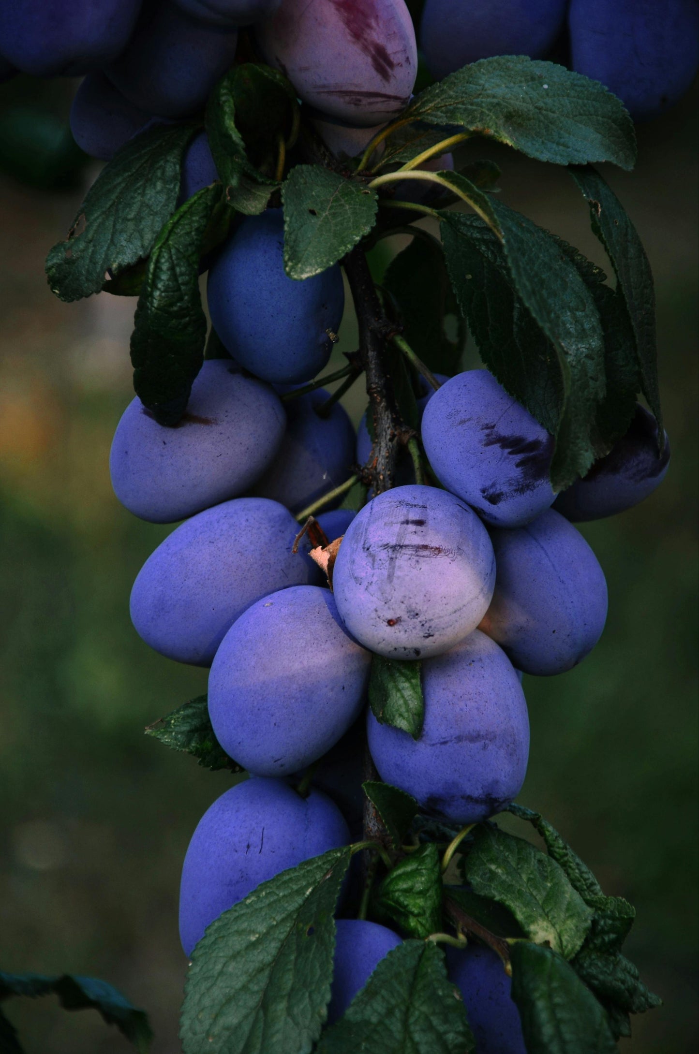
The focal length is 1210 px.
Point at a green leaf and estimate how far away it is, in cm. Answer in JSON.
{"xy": [627, 275], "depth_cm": 27.6}
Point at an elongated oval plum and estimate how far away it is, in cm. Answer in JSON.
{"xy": [460, 735], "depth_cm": 28.0}
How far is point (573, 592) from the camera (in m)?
0.298
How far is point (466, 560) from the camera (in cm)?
27.1
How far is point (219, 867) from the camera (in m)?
0.298
